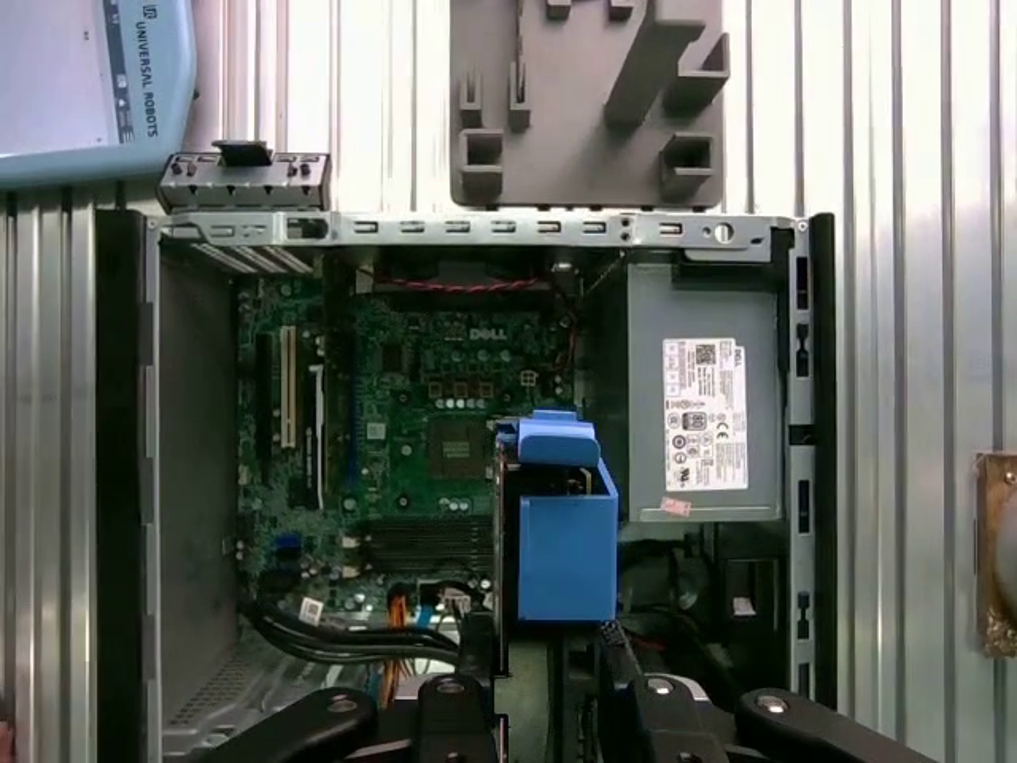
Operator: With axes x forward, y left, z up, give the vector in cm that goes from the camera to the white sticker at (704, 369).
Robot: (32.1, -10.0, 1.0)
